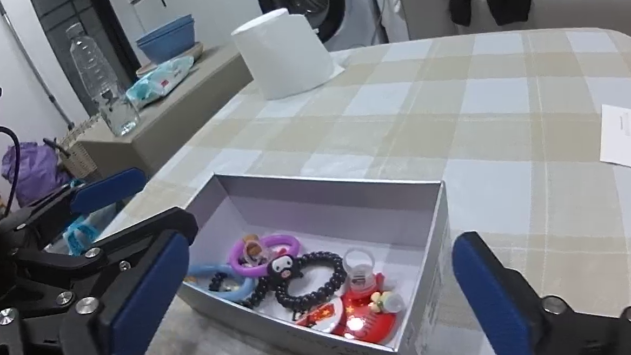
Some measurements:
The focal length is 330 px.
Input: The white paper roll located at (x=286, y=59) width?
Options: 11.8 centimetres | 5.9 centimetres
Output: 11.8 centimetres
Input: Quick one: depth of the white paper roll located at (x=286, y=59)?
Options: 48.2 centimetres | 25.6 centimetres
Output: 48.2 centimetres
